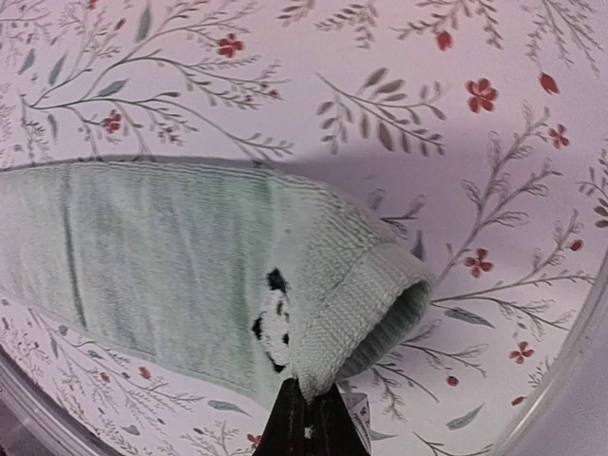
### What's the depth to the point at (529, 122)? (Unit: cm) Reply in plain English.
The point at (529, 122) sits 12.3 cm from the camera.

### How far away does the point at (378, 33) sit from the point where this was shot? (Unit: cm) Reply in plain English.
The distance between the lens and the point at (378, 33) is 13.2 cm.

### quick check: the point at (207, 298) or the point at (346, 323) closer to cam? Reply in plain English.
In this photo, of the point at (207, 298) and the point at (346, 323), the one closer to the camera is the point at (346, 323).

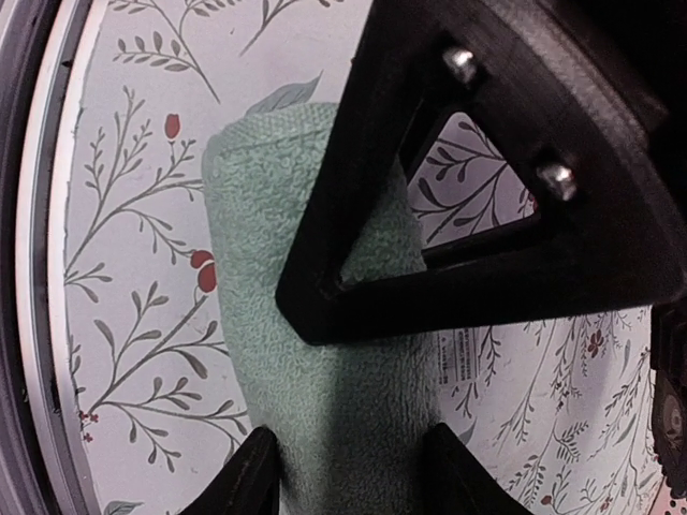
### What's the depth to the point at (155, 391)? (Unit: cm) Reply in plain English.
The point at (155, 391) sits 11.1 cm from the camera.

### How far away does the point at (411, 484) sit from the point where this was shot? (Unit: cm) Reply in plain English.
The distance between the lens and the point at (411, 484) is 8.2 cm.

### quick check: the point at (551, 458) or the point at (451, 327) closer to cam? Reply in plain English.
In this photo, of the point at (551, 458) and the point at (451, 327), the one closer to the camera is the point at (451, 327).

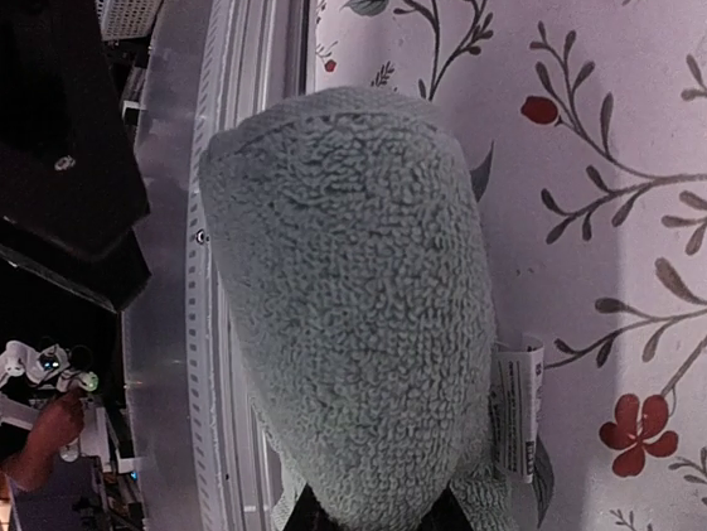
### What's the depth to the point at (193, 481)? (Unit: cm) Reply in plain English.
The point at (193, 481) sits 30.2 cm from the camera.

### How far away does the point at (223, 379) sit from the point where this was shot? (Unit: cm) Reply in plain English.
The distance between the lens and the point at (223, 379) is 24.3 cm.

### quick check: the point at (170, 43) or the point at (378, 24) closer to cam? Reply in plain English.
In this photo, of the point at (170, 43) and the point at (378, 24), the one closer to the camera is the point at (378, 24).

